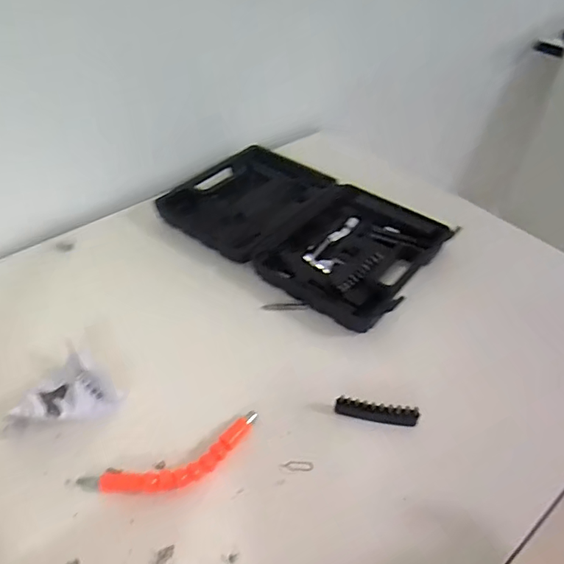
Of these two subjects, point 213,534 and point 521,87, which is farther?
point 521,87

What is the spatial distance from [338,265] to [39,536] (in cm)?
39.3

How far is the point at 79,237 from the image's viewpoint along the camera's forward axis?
2.041ft

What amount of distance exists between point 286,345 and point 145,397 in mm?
149

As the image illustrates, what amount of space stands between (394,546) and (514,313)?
1.526ft

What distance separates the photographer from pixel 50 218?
1049 millimetres

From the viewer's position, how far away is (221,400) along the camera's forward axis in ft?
1.549

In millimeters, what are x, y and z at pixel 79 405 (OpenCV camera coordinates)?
(-188, 115, 455)

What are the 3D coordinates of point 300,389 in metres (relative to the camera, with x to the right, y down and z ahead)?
(0.018, 0.104, 0.475)

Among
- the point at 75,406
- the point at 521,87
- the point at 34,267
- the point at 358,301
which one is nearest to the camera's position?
the point at 75,406

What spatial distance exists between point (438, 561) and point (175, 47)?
102.6cm

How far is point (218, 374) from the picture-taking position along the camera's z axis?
493 millimetres

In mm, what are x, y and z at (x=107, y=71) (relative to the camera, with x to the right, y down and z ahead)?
(-365, -441, 1021)

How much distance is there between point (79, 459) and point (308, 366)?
0.736ft

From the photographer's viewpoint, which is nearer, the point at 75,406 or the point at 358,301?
the point at 75,406

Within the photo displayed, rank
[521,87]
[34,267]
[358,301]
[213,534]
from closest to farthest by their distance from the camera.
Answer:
[213,534] → [358,301] → [34,267] → [521,87]

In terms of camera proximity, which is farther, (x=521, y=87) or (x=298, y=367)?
(x=521, y=87)

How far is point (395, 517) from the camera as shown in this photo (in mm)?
392

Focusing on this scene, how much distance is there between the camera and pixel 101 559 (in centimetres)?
37.2

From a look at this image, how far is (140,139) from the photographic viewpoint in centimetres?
107.0

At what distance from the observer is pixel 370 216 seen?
0.625 meters

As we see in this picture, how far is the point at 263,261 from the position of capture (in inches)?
22.54

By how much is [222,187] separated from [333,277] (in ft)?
0.712
